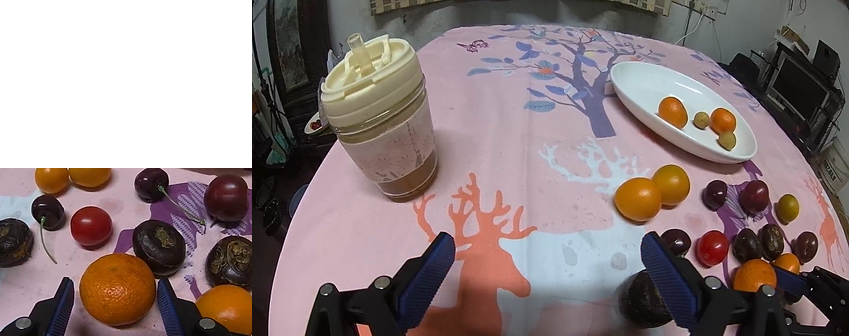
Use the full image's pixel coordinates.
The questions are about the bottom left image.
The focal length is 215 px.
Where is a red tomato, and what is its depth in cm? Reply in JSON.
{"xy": [91, 226], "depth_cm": 15.0}
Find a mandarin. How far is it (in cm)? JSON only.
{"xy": [117, 288], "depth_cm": 10.6}
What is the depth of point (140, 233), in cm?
13.5
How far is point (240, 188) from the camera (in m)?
0.141
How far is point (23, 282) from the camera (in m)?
0.148
